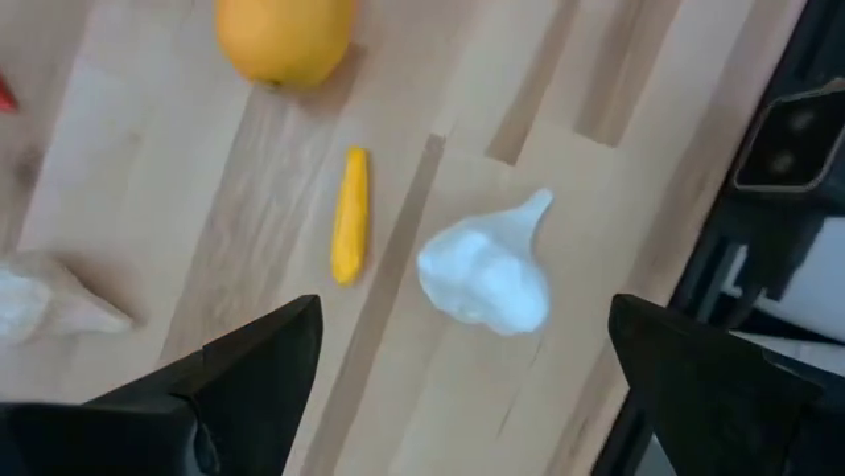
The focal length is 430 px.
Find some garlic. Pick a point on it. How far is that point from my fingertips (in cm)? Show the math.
Where the fingertips would meet: pixel (466, 317), depth ~ 11.0 cm
Garlic: pixel (487, 273), depth ~ 16.1 cm
Ahead = object depth - fingertip depth = 16.1 - 11.0 = 5.1 cm
Right of the fingertips ~ 1.3 cm
Down from the fingertips ~ -0.8 cm
Total distance = sqrt(ahead**2 + right**2 + down**2) = sqrt(5.1**2 + 1.3**2 + (-0.8)**2) = 5.3 cm
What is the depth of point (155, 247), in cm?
21.8
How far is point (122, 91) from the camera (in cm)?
21.1
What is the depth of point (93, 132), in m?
0.213
